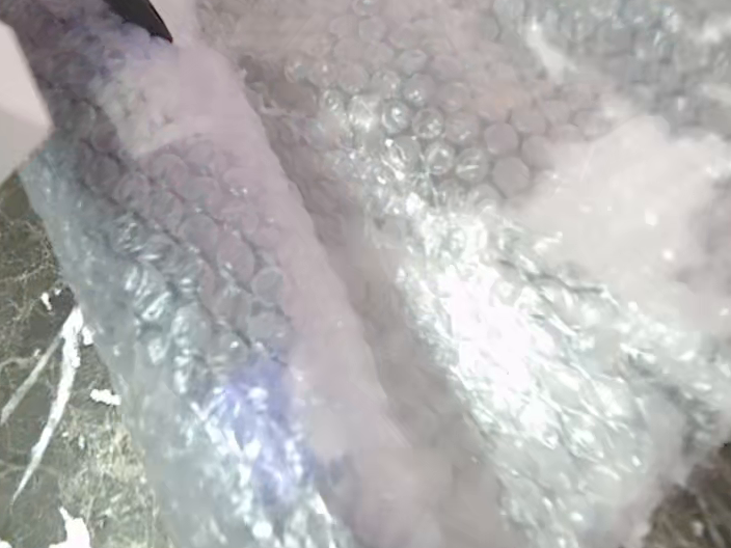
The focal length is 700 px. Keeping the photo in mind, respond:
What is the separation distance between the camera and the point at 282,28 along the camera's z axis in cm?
24.8

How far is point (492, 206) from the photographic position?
21.3 cm

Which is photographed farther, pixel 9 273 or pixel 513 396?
pixel 9 273

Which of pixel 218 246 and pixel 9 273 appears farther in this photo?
pixel 9 273

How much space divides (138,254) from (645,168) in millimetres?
145

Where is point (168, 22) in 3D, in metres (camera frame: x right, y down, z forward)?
(-0.060, -0.071, 0.198)

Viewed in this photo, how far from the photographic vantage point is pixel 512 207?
0.696ft

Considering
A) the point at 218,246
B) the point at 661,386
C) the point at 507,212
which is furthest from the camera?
the point at 507,212

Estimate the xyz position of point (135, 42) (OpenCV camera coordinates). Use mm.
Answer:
(-68, -63, 192)

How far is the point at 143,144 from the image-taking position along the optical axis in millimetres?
180

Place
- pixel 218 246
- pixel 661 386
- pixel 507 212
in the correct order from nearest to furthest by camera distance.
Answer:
pixel 218 246, pixel 661 386, pixel 507 212

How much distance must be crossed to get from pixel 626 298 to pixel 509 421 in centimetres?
4.5

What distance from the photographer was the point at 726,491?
0.180 m

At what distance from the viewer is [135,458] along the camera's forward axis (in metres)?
0.198

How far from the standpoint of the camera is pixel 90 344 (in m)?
0.213

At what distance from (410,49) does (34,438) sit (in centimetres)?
16.9

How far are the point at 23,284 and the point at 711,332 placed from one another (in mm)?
205

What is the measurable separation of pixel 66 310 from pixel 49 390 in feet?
0.081

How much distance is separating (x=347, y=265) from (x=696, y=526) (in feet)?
0.342

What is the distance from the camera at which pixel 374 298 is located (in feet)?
0.680

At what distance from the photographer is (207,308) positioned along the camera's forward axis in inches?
6.52

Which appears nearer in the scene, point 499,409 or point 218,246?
point 218,246

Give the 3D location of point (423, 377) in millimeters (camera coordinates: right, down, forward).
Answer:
(14, 25, 198)
